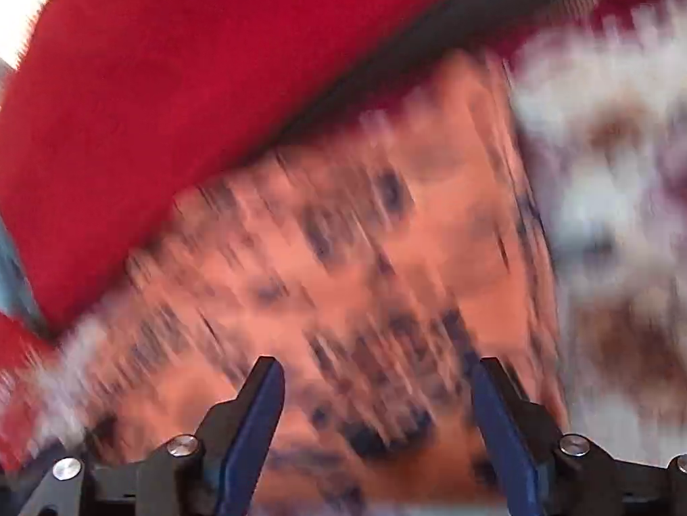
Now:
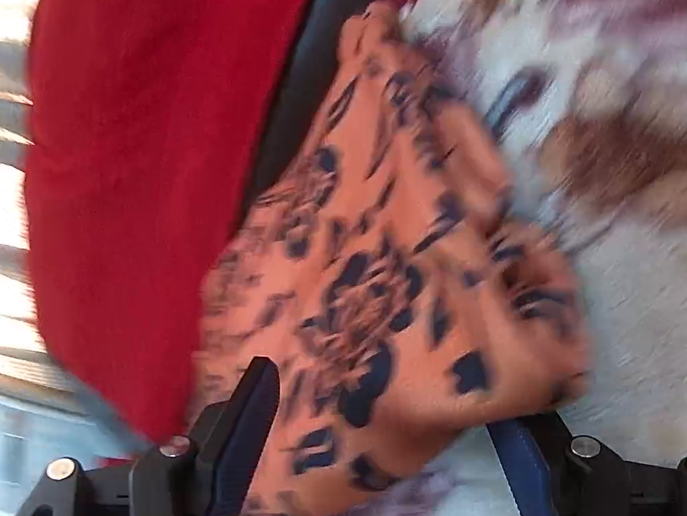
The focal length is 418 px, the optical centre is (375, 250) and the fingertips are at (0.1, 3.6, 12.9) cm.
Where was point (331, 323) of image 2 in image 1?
[355, 352]
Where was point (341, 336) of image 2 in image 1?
[366, 372]
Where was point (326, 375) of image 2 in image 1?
[337, 397]
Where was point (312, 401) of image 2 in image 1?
[312, 413]
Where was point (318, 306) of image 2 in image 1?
[342, 327]
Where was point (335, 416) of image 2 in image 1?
[338, 438]
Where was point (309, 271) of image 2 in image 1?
[334, 282]
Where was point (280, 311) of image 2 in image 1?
[284, 299]
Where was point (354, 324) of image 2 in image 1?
[385, 370]
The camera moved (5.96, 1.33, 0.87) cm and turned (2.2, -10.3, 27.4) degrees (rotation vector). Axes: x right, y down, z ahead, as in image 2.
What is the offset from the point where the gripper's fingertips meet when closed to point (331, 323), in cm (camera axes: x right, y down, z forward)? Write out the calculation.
Same point in image 1: (355, 352)
Lens distortion: small
With the camera's turn undone = (355, 352) rotated by (-2.2, 10.3, -27.4) degrees = (483, 350)
Shift in x = 483 - 331 = 152 px
Pixels from centre = 483 - 375 = 108 px
Depth = (focal length * move right - pixels from centre * move ahead) / shift = (418 * 5.96 - 108 * 0.87) / 152 = (2491.28 - 93.96) / 152 = 2397.32 / 152 = 15.8 cm
Right of the camera = (x - centre x) * depth / focal length = (331 - 375) * 15.8 / 418 = -1.7 cm
Down from the camera = (y - centre y) * depth / focal length = (323 - 250) * 15.8 / 418 = 2.8 cm
From the fingertips = (right, down, depth) - fingertips = (-1.7, 2.8, 15.8) - (0.1, 3.6, 12.9) = (-1.8, -0.8, 2.9) cm
Is that point where the fingertips would close? no
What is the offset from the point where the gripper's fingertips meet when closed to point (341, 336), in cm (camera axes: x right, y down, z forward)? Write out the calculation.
Same point in image 1: (366, 372)
Lens distortion: small
With the camera's turn undone = (366, 372) rotated by (-2.2, 10.3, -27.4) degrees = (503, 364)
Shift in x = 503 - 341 = 162 px
Pixels from centre = 503 - 375 = 128 px
Depth = (focal length * move right - pixels from centre * move ahead) / shift = (418 * 5.96 - 128 * 0.87) / 162 = (2491.28 - 111.36) / 162 = 2379.92 / 162 = 14.7 cm
Right of the camera = (x - centre x) * depth / focal length = (341 - 375) * 14.7 / 418 = -1.2 cm
Down from the camera = (y - centre y) * depth / focal length = (336 - 250) * 14.7 / 418 = 3.0 cm
From the fingertips = (right, down, depth) - fingertips = (-1.2, 3.0, 14.7) - (0.1, 3.6, 12.9) = (-1.3, -0.6, 1.8) cm
Is that point where the fingertips would close? no
